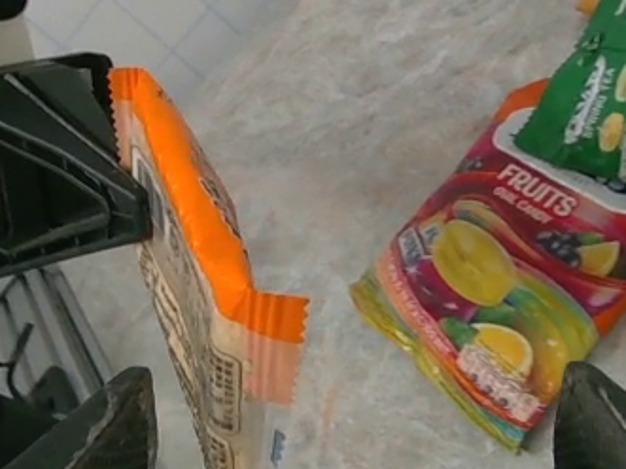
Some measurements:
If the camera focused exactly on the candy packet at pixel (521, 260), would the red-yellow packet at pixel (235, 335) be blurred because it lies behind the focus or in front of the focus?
in front of the focus
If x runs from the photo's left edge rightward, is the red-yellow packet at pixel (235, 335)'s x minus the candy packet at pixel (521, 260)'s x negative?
yes
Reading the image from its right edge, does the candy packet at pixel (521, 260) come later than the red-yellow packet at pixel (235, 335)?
no
